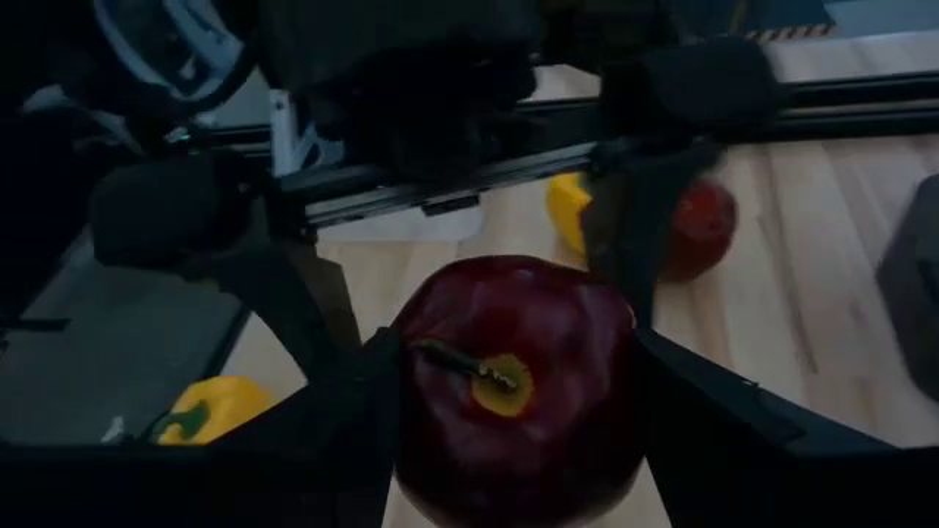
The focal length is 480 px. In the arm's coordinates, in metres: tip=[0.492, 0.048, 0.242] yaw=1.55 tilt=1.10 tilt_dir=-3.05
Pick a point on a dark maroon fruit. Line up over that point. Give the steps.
Dark maroon fruit: pixel (512, 389)
Going straight down, the gripper lands at: (519, 348)
Offset right in the picture ≈ -0.001 m
Offset up in the picture ≈ -0.016 m
Picture right, in the arm's axes = (cos(yaw), sin(yaw)) = (cos(1.55), sin(1.55)) = (0.021, 1.000)
Picture up, in the arm's axes = (-sin(yaw), cos(yaw)) = (-1.000, 0.021)
Move = offset right · picture right + offset up · picture up = -0.001 · (0.021, 1.000) + (-0.016) · (-1.000, 0.021) = (0.016, -0.001) m
New position = tip + move = (0.492, 0.048) + (0.016, -0.001) = (0.508, 0.047) m
Distance to move = √(0.016² + (-0.001)²) = 0.016 m
Lined up before the move (within 0.02 m)? 0.016 < 0.02, so yes
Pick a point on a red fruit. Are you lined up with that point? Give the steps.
Red fruit: pixel (702, 228)
Going straight down, the gripper lands at: (519, 348)
Offset right in the picture ≈ 0.118 m
Offset up in the picture ≈ 0.185 m
Picture right, in the arm's axes = (cos(yaw), sin(yaw)) = (cos(1.55), sin(1.55)) = (0.021, 1.000)
Picture up, in the arm's axes = (-sin(yaw), cos(yaw)) = (-1.000, 0.021)
Move = offset right · picture right + offset up · picture up = 0.118 · (0.021, 1.000) + 0.185 · (-1.000, 0.021) = (-0.183, 0.122) m
New position = tip + move = (0.492, 0.048) + (-0.183, 0.122) = (0.309, 0.170) m
Distance to move = √((-0.183)² + 0.122²) = 0.220 m
Lined up (within 0.02 m)? 0.220 ≥ 0.02, so no
